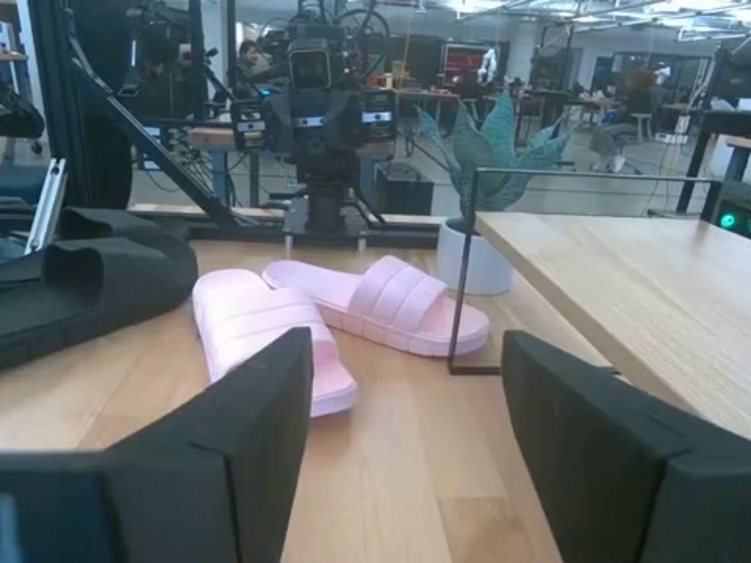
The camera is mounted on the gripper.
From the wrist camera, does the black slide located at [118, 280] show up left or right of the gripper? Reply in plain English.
Horizontally, the black slide located at [118, 280] is offset from the gripper to the left.

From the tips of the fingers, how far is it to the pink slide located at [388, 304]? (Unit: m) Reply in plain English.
Measured from the fingertips, the pink slide located at [388, 304] is 0.37 metres away.

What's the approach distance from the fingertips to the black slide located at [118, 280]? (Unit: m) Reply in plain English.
The fingertips would draw even with the black slide located at [118, 280] after a forward move of 0.35 metres.

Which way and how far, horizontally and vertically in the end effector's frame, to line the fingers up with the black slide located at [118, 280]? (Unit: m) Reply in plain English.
Aligning the claw with the black slide located at [118, 280] in the gripper frame takes 0.24 metres to the left and 0.12 metres down.

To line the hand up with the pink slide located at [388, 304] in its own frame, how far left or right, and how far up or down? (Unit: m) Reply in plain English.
In gripper coordinates, pointing the fingers straight at the pink slide located at [388, 304] calls for a shift of 0.02 metres to the right and 0.13 metres down.

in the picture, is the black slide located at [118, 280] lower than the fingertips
No.

